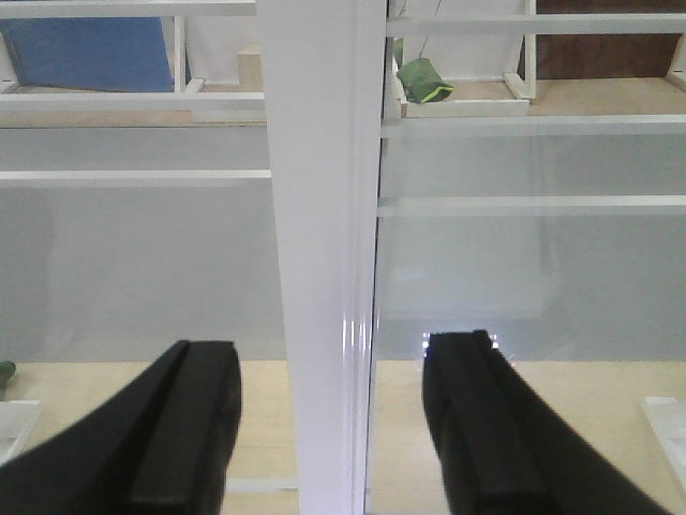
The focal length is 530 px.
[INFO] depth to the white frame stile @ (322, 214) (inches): 15.5
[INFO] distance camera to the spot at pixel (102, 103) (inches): 14.7
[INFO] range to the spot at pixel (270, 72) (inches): 13.1
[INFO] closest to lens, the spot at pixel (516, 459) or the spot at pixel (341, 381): spot at pixel (516, 459)
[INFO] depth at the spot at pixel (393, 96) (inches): 14.3
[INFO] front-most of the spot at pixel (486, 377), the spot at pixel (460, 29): spot at pixel (486, 377)
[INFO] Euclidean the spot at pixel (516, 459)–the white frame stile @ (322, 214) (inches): 12.6
